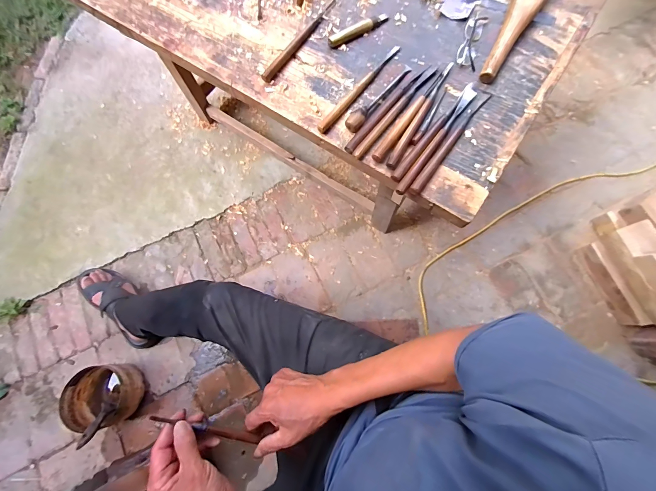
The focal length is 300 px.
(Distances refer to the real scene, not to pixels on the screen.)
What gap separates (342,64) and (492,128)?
0.31m

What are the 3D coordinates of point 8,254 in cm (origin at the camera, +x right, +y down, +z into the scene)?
(-113.2, 3.2, 108.0)

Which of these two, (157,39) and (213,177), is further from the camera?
(213,177)

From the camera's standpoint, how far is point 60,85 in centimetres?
124.9

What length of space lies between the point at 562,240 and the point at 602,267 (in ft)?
0.41

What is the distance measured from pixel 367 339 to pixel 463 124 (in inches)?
17.06

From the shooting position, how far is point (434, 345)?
0.41 m

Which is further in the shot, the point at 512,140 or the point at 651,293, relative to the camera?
the point at 651,293

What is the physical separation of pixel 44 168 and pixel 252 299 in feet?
3.68

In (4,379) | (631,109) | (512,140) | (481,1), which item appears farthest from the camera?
(631,109)

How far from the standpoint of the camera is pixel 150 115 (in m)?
1.21

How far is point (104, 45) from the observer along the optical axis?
127.9 centimetres

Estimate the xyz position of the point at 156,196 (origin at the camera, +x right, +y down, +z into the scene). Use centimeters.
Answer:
(-61.3, -17.7, 108.8)

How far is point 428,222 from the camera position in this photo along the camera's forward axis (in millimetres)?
1002

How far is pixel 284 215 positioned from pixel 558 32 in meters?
0.81

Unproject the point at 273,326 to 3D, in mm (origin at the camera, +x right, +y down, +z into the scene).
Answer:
(-106, 155, 586)

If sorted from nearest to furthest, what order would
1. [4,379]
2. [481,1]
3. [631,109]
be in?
[481,1] → [4,379] → [631,109]

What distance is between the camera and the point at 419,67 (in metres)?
0.60

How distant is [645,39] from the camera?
3.838 feet

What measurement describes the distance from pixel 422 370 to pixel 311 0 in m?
0.76

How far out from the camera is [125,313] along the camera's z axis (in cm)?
87.7

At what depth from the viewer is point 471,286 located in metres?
0.95

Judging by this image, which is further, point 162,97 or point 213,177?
point 162,97
